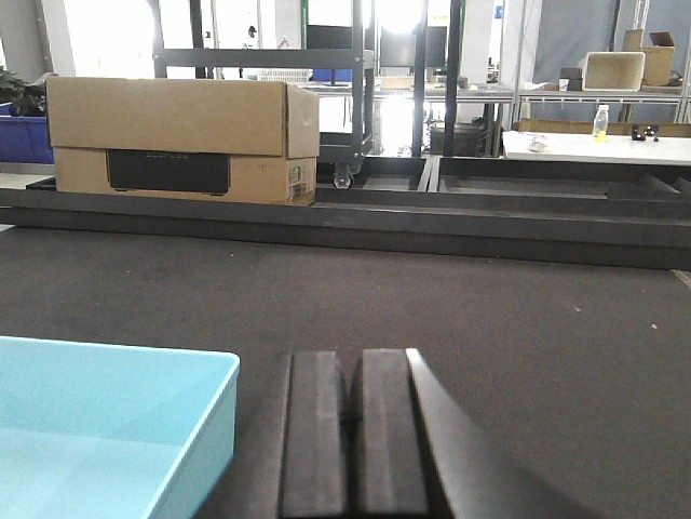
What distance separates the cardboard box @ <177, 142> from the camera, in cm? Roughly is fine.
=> Roughly 104 centimeters.
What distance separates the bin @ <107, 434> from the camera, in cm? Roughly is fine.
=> Roughly 50 centimeters.
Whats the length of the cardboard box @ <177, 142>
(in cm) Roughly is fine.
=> Estimated 54 centimeters.
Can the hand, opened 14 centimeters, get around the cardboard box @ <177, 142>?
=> No.
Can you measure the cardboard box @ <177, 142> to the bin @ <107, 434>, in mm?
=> It's about 660 millimeters.
